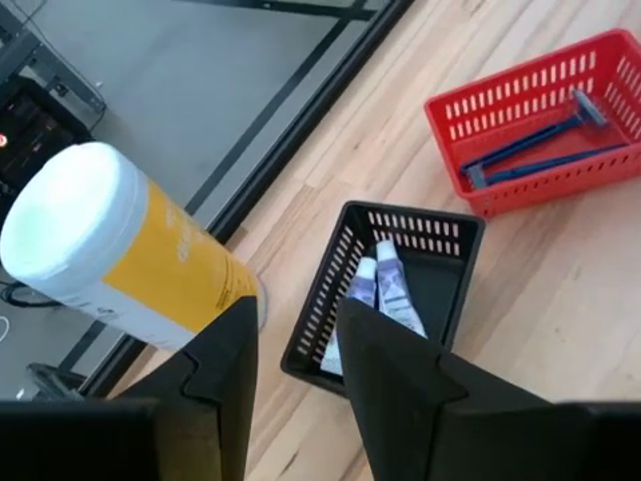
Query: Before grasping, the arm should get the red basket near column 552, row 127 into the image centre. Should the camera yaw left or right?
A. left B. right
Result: B.
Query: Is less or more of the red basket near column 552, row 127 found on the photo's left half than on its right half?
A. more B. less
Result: B.
